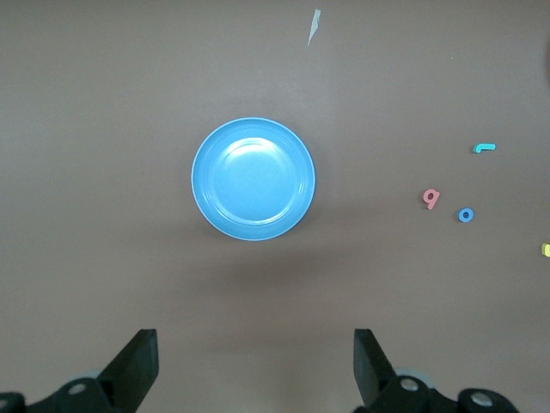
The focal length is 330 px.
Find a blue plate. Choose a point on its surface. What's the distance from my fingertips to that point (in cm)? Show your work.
Where the fingertips would meet: at (256, 336), depth ~ 16.4 cm
Blue plate: at (253, 174), depth ~ 54.8 cm
Forward = object depth - fingertip depth = 54.8 - 16.4 = 38.4 cm
Right of the fingertips ~ -3.0 cm
Down from the fingertips ~ -12.1 cm
Straight-line distance = sqrt(forward**2 + right**2 + down**2) = sqrt(38.4**2 + (-3.0)**2 + (-12.1)**2) = 40.4 cm
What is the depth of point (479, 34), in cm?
52.5
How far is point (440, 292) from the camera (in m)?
0.601
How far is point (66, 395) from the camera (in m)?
0.100
